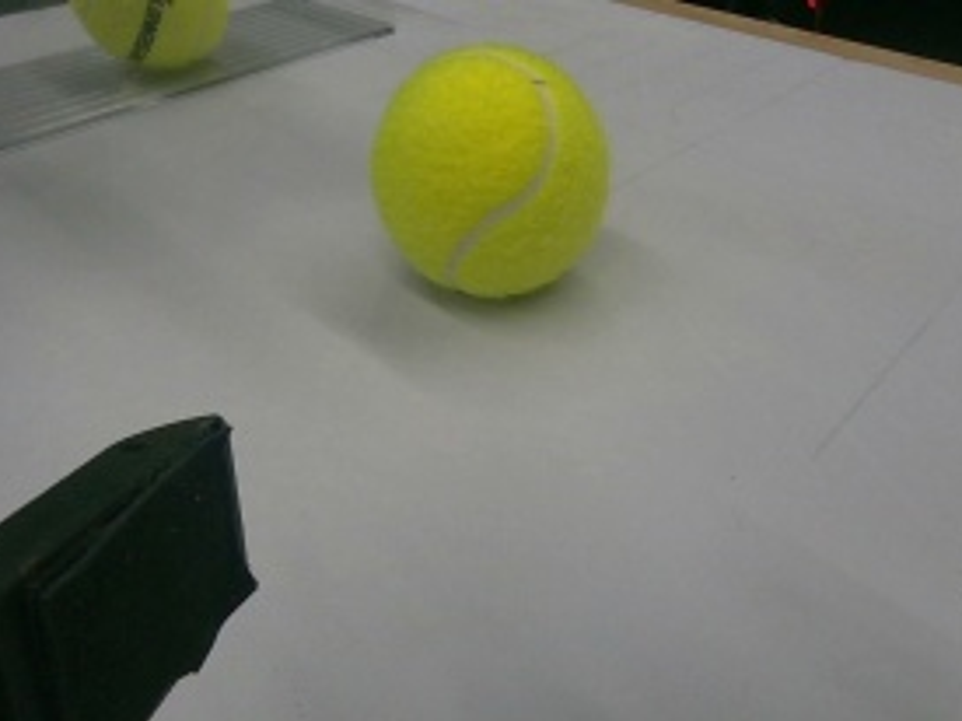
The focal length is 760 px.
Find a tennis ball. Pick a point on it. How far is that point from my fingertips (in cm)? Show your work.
Where the fingertips would meet: at (608, 464), depth ≈ 11.2 cm
Tennis ball: at (491, 166), depth ≈ 18.5 cm
Forward = object depth - fingertip depth = 18.5 - 11.2 = 7.3 cm
Right of the fingertips ≈ -2.3 cm
Down from the fingertips ≈ -6.8 cm
Distance = √(forward² + right² + down²) = √(7.3² + (-2.3)² + (-6.8)²) = 10.2 cm
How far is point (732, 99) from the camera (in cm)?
35.1
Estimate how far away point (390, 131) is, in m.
0.20
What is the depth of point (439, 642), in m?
0.14
